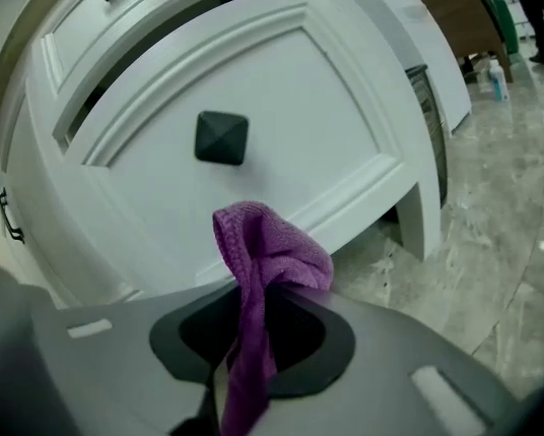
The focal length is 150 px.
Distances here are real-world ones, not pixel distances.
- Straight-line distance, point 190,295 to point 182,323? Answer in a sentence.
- The distance of point 190,295 from point 182,323 is about 2.2 cm.
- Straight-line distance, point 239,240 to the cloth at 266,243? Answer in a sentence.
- The distance of point 239,240 from the cloth at 266,243 is about 1.8 cm.
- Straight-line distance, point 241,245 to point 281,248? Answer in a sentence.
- The distance of point 241,245 from point 281,248 is about 2.6 cm.
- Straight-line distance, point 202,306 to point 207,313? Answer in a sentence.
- The distance of point 202,306 from point 207,313 is about 0.6 cm.
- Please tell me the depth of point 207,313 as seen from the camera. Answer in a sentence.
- Seen from the camera, point 207,313 lies at a depth of 6.7 cm.
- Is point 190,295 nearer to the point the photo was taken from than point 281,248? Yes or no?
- Yes.
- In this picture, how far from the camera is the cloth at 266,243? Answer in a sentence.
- The range from the camera to the cloth at 266,243 is 9.8 cm.
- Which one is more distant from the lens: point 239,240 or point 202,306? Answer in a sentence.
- Given point 239,240 and point 202,306, the farther one from the lens is point 239,240.
